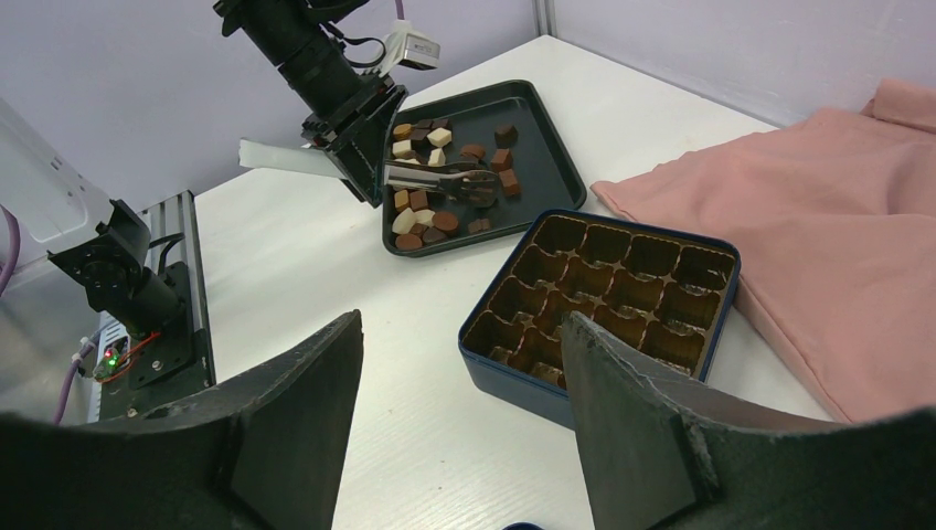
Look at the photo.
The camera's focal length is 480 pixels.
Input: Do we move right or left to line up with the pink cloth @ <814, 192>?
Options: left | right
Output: right
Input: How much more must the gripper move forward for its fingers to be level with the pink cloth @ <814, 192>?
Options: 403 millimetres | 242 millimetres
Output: 242 millimetres
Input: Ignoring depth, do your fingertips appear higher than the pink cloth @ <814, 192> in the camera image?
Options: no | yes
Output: no
